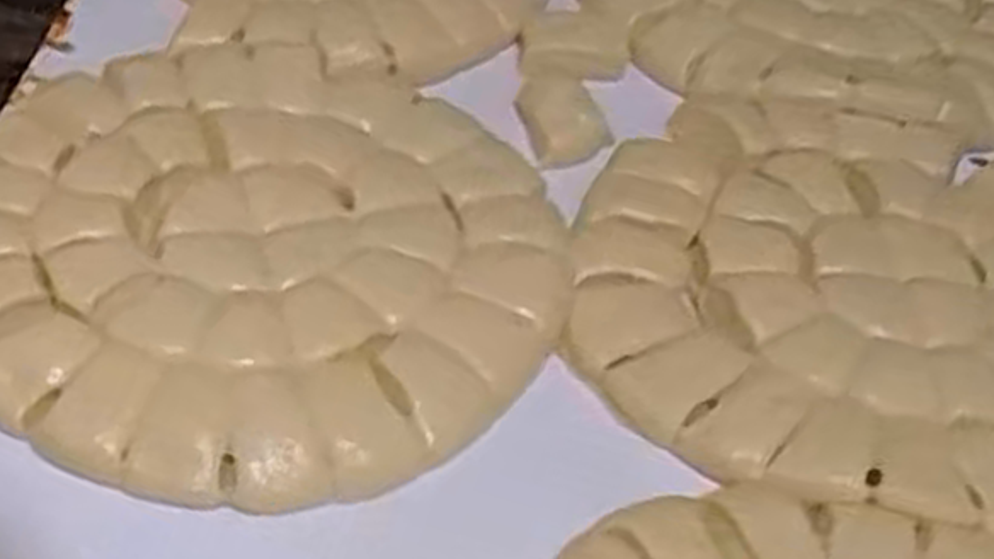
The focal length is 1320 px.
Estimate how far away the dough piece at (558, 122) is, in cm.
76.6
